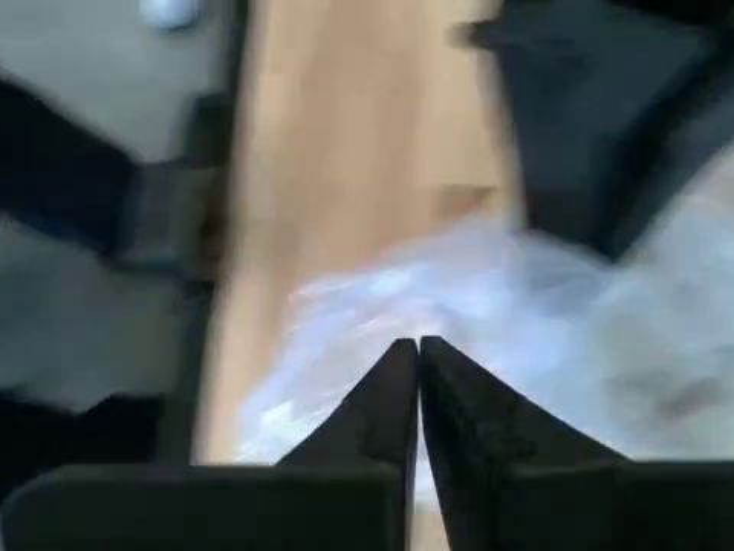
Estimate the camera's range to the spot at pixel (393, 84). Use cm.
27.1 cm
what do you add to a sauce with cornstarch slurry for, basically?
to thicken it
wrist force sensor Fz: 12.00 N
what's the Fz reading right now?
The wrist Fz reading is 12.00 N.
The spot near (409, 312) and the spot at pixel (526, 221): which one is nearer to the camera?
The spot at pixel (526, 221)
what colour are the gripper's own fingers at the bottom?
black
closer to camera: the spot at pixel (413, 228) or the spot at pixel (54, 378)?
The spot at pixel (413, 228)
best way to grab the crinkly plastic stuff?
Pinch a raised fold and lift slowly so it doesn't slip or tear.
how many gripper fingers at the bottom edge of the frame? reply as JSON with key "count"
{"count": 2}
